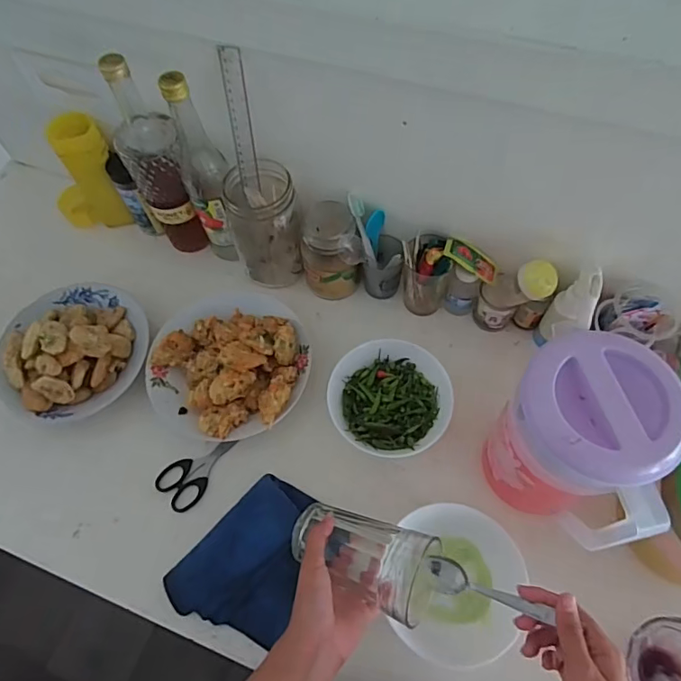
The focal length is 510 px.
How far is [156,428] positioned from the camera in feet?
2.04

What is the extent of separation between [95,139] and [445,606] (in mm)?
718

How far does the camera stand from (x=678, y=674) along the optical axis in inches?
19.20

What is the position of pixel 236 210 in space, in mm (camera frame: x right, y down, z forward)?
(-127, -159, 618)

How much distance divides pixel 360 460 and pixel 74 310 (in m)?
0.43

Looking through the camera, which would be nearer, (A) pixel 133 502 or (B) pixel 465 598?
(B) pixel 465 598

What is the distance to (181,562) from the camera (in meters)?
0.56

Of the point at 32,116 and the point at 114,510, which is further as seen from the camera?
the point at 32,116

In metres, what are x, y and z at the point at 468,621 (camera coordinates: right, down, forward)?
(0.132, 0.290, 0.522)

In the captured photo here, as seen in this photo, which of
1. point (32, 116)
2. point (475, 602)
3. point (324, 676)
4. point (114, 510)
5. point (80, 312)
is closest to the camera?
point (324, 676)

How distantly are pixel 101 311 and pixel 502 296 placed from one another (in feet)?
1.72

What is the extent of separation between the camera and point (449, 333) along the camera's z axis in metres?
0.69

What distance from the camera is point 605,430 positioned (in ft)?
1.29

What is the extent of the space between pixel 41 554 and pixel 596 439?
59.9cm

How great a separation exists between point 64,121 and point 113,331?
0.913 ft

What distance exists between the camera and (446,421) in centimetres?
58.7

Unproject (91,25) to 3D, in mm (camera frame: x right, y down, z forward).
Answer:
(-344, -435, 699)

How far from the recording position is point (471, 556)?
0.55 m

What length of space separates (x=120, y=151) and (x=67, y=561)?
477 mm

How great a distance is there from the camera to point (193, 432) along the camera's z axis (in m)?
0.62

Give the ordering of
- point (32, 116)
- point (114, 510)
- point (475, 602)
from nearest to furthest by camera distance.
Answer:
point (475, 602) < point (114, 510) < point (32, 116)

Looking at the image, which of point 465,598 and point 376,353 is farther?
point 376,353

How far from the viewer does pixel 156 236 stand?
771mm
